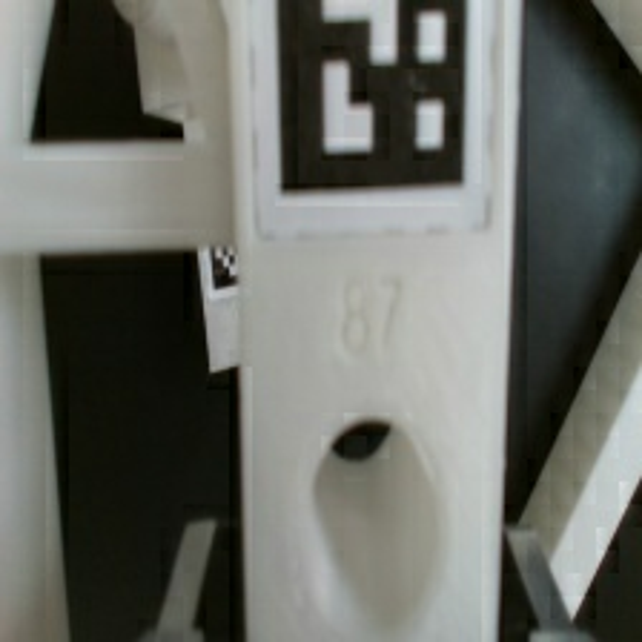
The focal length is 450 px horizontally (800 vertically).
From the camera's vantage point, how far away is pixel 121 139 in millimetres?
214

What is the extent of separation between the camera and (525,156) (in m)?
0.223

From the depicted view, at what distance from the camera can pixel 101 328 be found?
223 mm

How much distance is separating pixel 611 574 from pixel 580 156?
0.128 metres

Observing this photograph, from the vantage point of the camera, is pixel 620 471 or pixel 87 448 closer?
pixel 620 471

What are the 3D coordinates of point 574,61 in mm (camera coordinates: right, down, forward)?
(120, -69, 219)

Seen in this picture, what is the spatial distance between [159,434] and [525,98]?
204mm

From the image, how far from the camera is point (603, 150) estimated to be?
223 mm

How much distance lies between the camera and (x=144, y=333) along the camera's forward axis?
22.4 centimetres

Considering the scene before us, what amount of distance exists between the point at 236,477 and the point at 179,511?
3.2cm

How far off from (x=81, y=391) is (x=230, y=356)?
0.085 metres

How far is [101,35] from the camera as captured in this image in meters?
0.211

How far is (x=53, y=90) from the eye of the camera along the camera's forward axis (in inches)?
8.31

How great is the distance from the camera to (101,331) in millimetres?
223

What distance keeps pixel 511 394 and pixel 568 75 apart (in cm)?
9.2

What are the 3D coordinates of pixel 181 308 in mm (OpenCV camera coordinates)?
(-71, -2, 224)

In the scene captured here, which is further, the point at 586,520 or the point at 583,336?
the point at 583,336

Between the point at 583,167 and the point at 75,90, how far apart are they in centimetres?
24.4

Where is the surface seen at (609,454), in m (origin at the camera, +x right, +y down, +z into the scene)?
(0.128, 0.035, 0.205)

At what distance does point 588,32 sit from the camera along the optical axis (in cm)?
21.8
